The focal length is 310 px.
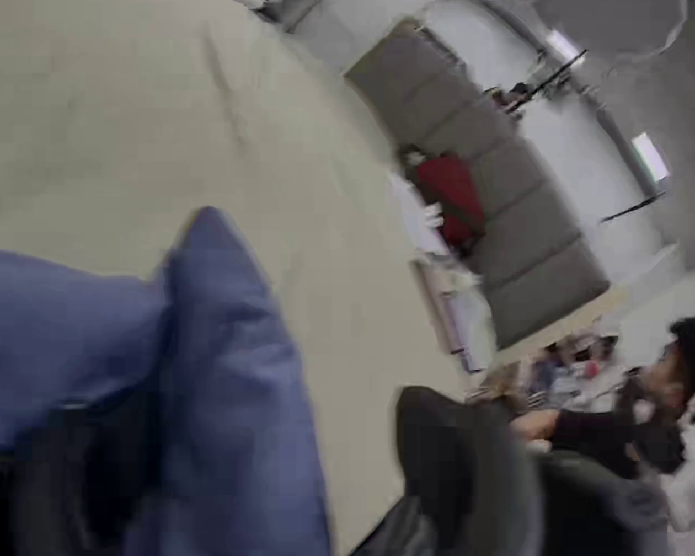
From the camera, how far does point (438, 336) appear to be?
462 millimetres

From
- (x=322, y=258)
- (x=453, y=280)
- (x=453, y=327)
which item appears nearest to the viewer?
(x=322, y=258)

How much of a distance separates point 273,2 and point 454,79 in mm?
1944

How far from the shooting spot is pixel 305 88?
1.752 ft

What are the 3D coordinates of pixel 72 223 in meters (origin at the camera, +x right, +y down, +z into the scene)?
(-0.128, -0.024, 0.106)

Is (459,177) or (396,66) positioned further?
(396,66)

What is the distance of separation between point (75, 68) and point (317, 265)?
0.258 m

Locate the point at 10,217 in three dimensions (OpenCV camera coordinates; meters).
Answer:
(-0.144, -0.024, 0.079)

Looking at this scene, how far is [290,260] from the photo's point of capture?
0.242 m

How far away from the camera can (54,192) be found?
101 millimetres

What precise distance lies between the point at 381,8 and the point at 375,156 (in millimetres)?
2561

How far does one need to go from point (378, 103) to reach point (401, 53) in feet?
0.743

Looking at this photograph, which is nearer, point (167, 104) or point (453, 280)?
point (167, 104)

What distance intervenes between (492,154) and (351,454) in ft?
2.781

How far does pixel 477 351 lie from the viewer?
615 millimetres

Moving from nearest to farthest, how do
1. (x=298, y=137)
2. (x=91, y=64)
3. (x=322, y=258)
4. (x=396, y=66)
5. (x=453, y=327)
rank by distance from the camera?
(x=91, y=64)
(x=322, y=258)
(x=298, y=137)
(x=453, y=327)
(x=396, y=66)

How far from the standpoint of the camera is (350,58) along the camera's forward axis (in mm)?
2352

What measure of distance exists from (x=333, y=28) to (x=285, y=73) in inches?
106.86

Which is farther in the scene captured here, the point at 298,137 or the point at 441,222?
the point at 441,222

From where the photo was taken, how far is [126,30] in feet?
0.617

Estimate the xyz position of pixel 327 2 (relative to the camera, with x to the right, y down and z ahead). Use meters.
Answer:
(-0.034, -2.727, 2.327)

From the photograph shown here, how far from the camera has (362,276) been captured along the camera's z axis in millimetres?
336

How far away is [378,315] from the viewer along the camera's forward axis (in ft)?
1.074
